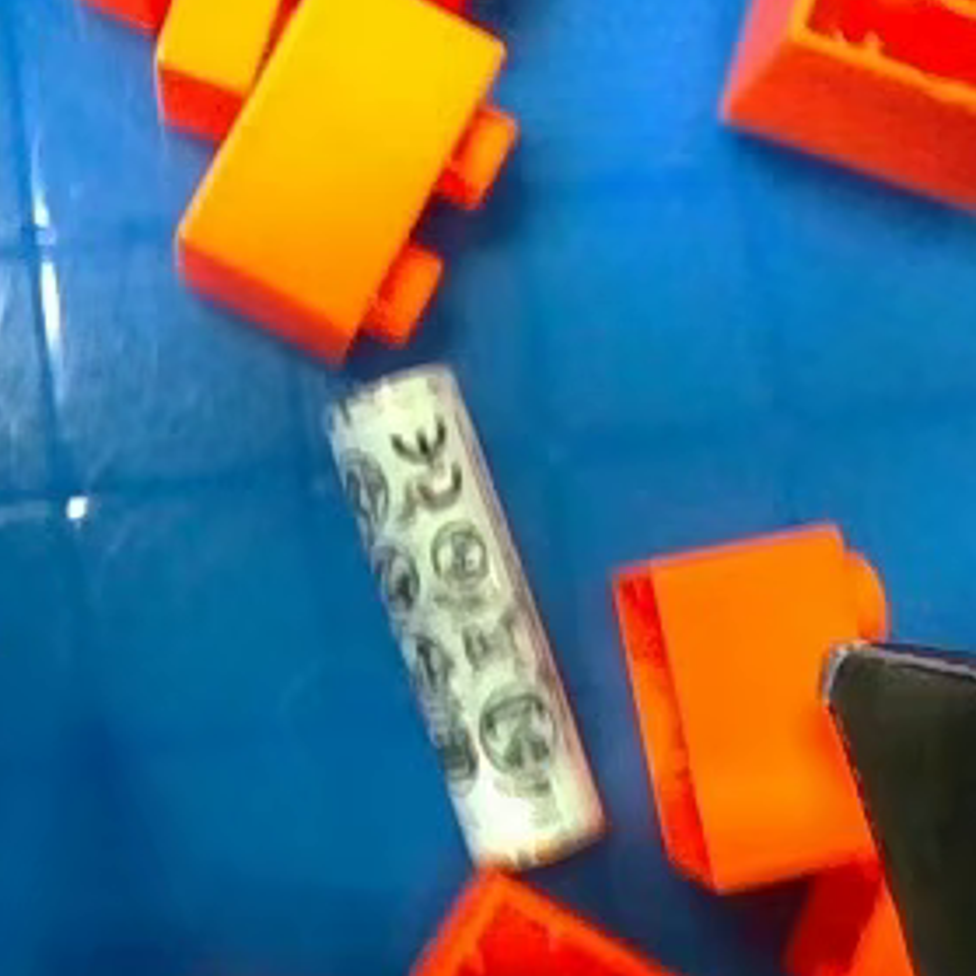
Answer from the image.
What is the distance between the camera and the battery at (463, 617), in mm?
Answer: 129 millimeters
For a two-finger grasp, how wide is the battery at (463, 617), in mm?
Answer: 13 millimeters
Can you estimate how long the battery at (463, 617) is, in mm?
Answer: 48 millimeters
